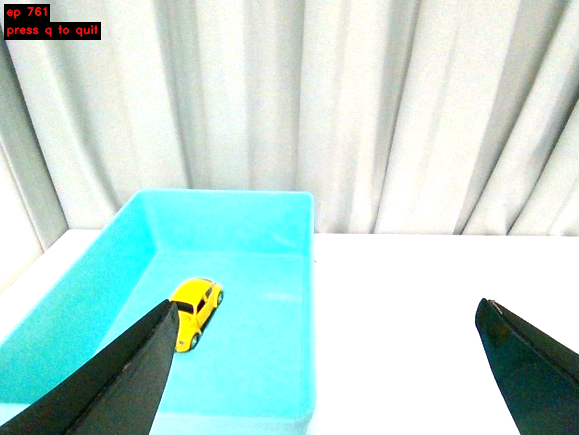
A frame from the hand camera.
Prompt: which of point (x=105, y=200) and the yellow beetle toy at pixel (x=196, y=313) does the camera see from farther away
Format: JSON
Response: {"answer": "point (x=105, y=200)"}

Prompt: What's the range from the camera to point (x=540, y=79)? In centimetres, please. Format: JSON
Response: {"answer_cm": 44.3}

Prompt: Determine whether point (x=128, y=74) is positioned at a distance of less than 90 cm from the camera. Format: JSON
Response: {"answer": true}

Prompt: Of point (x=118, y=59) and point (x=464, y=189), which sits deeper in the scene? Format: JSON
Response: {"answer": "point (x=464, y=189)"}

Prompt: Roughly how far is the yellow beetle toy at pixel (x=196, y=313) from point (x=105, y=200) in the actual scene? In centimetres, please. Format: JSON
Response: {"answer_cm": 26.3}

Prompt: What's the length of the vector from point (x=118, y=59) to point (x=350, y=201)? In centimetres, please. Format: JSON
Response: {"answer_cm": 34.1}

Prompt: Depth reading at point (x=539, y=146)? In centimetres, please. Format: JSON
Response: {"answer_cm": 47.7}

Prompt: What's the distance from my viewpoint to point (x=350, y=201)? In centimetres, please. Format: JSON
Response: {"answer_cm": 53.3}

